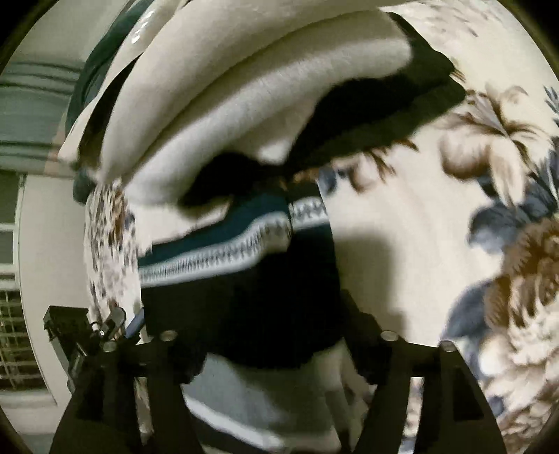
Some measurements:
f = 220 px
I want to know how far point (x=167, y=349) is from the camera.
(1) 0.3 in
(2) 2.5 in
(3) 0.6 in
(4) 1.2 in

(2) 2.5 in

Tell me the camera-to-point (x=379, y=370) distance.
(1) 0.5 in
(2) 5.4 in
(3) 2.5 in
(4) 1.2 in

(3) 2.5 in

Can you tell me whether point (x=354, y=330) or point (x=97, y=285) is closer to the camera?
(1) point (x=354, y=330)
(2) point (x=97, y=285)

(1) point (x=354, y=330)

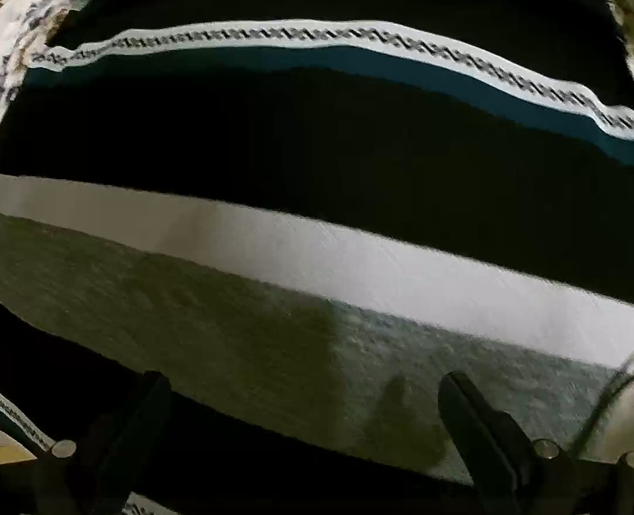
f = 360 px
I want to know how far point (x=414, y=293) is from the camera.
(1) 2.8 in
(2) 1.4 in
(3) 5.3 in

(3) 5.3 in

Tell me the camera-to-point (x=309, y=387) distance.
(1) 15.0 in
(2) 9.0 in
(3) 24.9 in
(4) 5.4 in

(4) 5.4 in

